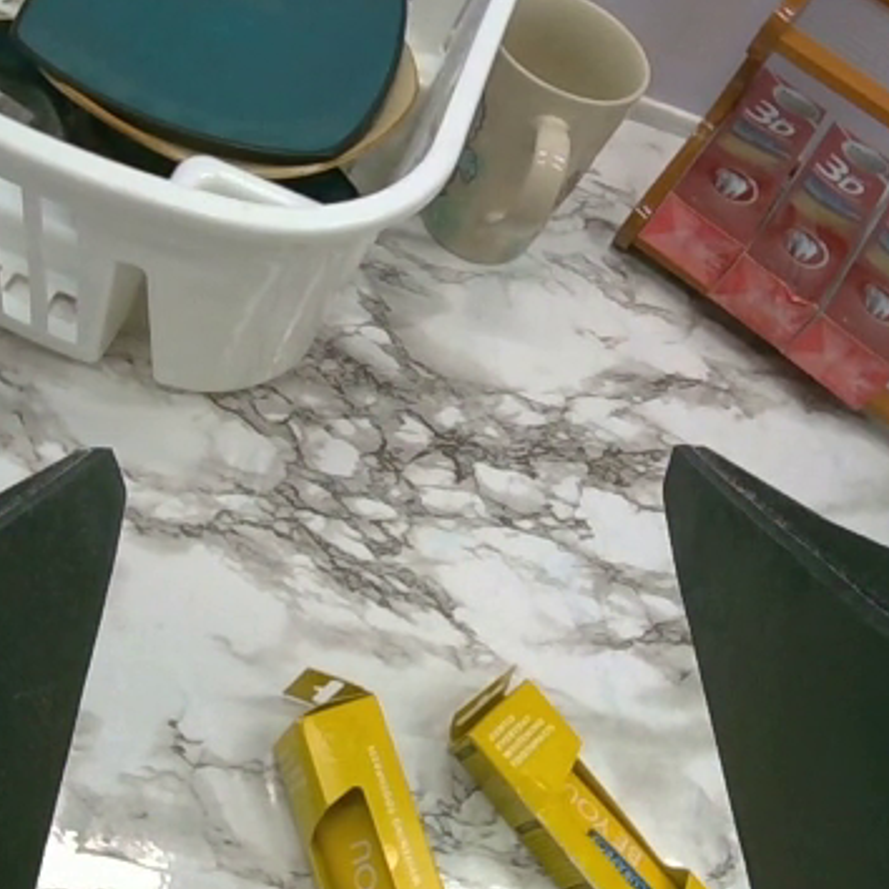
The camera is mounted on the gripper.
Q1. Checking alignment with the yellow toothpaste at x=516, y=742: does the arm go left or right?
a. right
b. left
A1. a. right

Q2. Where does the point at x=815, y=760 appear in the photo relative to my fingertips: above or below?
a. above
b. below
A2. b. below

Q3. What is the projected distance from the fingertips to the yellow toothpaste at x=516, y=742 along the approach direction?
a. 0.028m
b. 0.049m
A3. b. 0.049m

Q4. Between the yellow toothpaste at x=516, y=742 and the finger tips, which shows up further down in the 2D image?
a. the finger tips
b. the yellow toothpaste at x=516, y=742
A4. b. the yellow toothpaste at x=516, y=742

